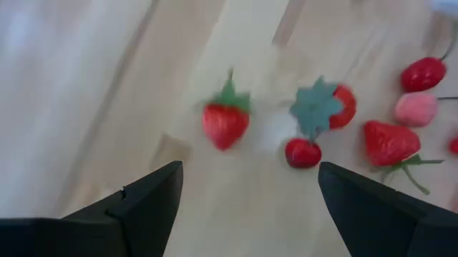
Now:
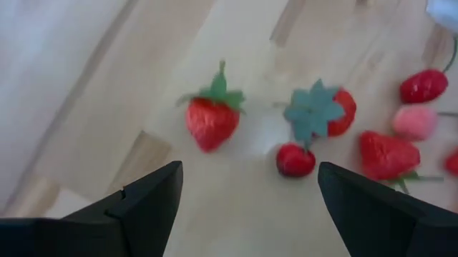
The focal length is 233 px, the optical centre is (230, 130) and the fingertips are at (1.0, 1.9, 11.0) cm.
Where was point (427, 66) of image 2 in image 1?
[427, 53]
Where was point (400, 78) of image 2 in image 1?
[400, 68]
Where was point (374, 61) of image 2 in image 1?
[374, 53]
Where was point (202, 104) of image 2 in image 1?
[214, 109]
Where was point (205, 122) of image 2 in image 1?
[218, 124]
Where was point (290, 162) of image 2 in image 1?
[297, 155]
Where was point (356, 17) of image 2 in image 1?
[354, 14]
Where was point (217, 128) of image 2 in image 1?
[229, 128]
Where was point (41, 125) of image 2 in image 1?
[79, 135]
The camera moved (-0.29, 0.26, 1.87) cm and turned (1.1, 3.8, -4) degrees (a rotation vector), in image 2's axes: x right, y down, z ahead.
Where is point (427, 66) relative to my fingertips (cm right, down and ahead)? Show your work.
In image 1: (427, 53)
Lens distortion: small
With the camera's turn undone = (427, 53) rotated by (-1.1, -3.8, 4) degrees = (405, 74)
Parallax in x = 405 - 427 = -22 px
Pixels from centre = 405 - 230 = 175 px
Depth = (focal length * move right - pixels from centre * move ahead) / parallax = (233 * (-0.29) - 175 * 1.87) / (-22) = (-67.57 - 327.25) / (-22) = -394.82 / (-22) = 17.9 cm
Right of the camera ~ 15.3 cm
Down from the camera ~ -5.1 cm
From the fingertips = (right, down, depth) - fingertips = (15.3, -5.1, 17.9) - (1.0, 1.9, 11.0) = (14.3, -7.0, 6.9) cm
Is that point where the fingertips would close? no
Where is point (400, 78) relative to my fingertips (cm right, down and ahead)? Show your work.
In image 1: (400, 68)
Lens distortion: small
With the camera's turn undone = (400, 68) rotated by (-1.1, -3.8, 4) degrees = (380, 86)
Parallax in x = 380 - 400 = -20 px
Pixels from centre = 380 - 230 = 150 px
Depth = (focal length * move right - pixels from centre * move ahead) / parallax = (233 * (-0.29) - 150 * 1.87) / (-20) = (-67.57 - 280.5) / (-20) = -348.07 / (-20) = 17.4 cm
Right of the camera ~ 12.9 cm
Down from the camera ~ -4.0 cm
From the fingertips = (right, down, depth) - fingertips = (12.9, -4.0, 17.4) - (1.0, 1.9, 11.0) = (11.9, -5.9, 6.4) cm
Is that point where the fingertips would close? no
